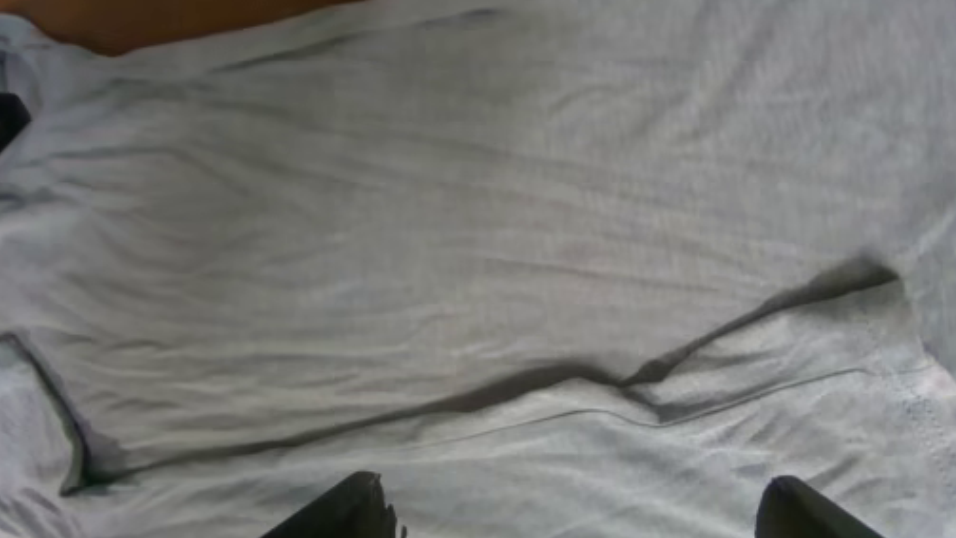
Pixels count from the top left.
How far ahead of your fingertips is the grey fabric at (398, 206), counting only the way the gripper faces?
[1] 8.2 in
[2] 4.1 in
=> 1
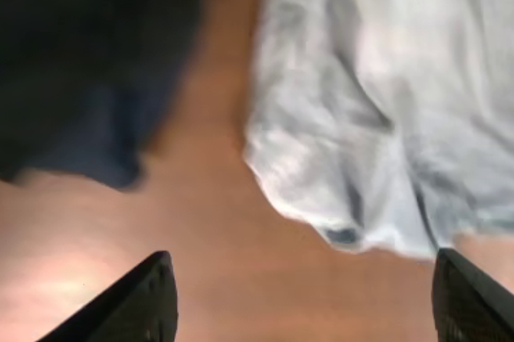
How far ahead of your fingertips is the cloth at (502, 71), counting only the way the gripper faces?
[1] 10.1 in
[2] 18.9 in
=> 1
